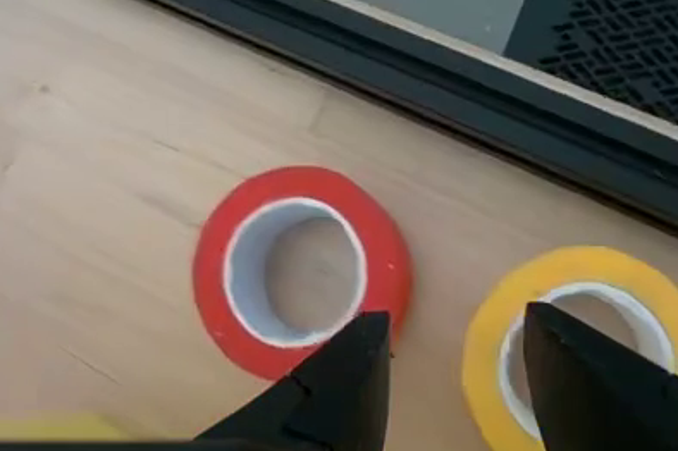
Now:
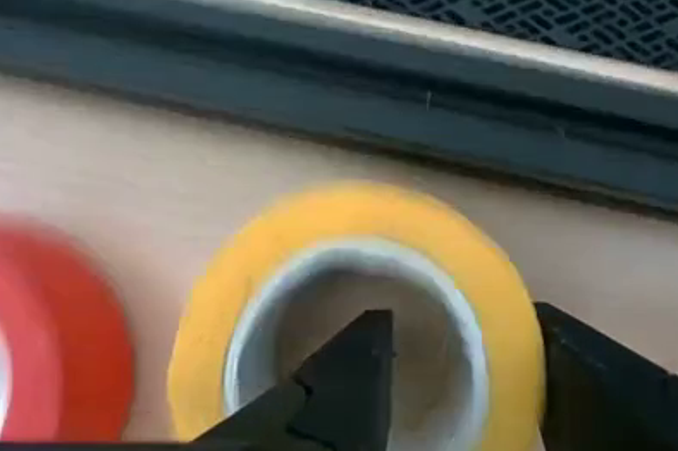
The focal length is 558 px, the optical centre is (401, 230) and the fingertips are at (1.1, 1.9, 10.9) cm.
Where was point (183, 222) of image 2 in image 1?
[467, 223]
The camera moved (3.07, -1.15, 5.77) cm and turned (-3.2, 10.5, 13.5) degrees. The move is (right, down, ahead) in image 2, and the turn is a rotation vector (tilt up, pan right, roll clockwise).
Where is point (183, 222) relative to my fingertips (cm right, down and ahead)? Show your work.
Match in image 1: (467, 223)
Lens distortion: small
With the camera's turn undone = (467, 223) rotated by (3.2, -10.5, -13.5) degrees = (358, 189)
Disparity in x = 358 - 183 = 175 px
Pixels from centre = 358 - 401 = -43 px
Depth = (focal length * move right - pixels from centre * move ahead) / disparity = (558 * 3.07 - (-43) * 5.77) / 175 = (1713.06 - (-248.11)) / 175 = 1961.17 / 175 = 11.2 cm
Right of the camera = (x - centre x) * depth / focal length = (183 - 401) * 11.2 / 558 = -4.4 cm
Down from the camera = (y - centre y) * depth / focal length = (222 - 230) * 11.2 / 558 = -0.2 cm
From the fingertips = (right, down, depth) - fingertips = (-4.4, -0.2, 11.2) - (1.1, 1.9, 10.9) = (-5.5, -2.1, 0.3) cm
Between the fingers? no
